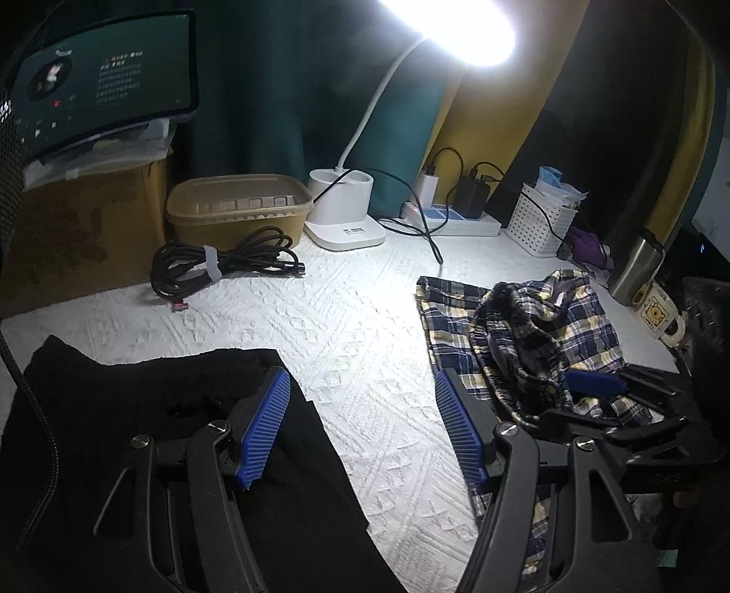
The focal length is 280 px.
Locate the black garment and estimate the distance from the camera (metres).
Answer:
[159,410], 0.126 metres

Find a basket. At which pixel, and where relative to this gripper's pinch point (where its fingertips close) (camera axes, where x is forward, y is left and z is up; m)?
[540,223], offset (0.297, -0.329, 0.179)

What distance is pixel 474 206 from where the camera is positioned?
1.424 feet

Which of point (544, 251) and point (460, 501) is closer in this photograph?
point (460, 501)

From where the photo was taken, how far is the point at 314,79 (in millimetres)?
248

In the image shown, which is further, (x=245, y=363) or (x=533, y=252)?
(x=533, y=252)

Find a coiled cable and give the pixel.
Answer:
(223, 266)

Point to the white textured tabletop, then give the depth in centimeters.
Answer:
(346,328), 24.4 centimeters

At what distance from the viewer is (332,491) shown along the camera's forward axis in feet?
0.435

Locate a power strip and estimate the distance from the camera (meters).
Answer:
[451, 221], 0.425 meters

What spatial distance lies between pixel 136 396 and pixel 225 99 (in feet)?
1.059

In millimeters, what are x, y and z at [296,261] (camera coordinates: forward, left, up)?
(279, 67, 41)

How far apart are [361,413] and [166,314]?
183 mm

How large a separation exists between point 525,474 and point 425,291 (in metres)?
0.235

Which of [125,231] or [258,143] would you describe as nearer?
[125,231]

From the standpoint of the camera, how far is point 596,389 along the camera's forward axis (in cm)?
15.7

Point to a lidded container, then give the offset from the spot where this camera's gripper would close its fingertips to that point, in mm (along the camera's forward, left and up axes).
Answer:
(237, 210), offset (116, 123, 125)

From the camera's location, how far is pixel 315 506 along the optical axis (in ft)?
0.401

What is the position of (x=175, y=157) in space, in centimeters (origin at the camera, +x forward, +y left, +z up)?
(27.5, 24.8, 19.2)

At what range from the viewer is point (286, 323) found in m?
0.231

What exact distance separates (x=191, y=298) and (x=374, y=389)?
0.181m

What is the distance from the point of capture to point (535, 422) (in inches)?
6.71

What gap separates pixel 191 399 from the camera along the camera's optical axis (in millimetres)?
136
